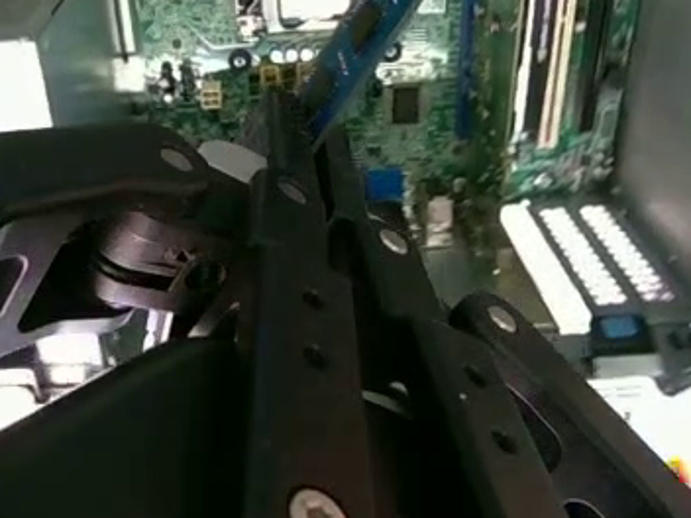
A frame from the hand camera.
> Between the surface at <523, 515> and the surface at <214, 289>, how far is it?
5.6 centimetres
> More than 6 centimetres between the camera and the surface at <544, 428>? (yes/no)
yes
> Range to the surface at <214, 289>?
11.8 centimetres
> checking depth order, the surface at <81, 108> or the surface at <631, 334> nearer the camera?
the surface at <81, 108>
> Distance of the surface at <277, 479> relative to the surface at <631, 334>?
28.5 centimetres
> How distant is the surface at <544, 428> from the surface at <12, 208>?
7.7 centimetres
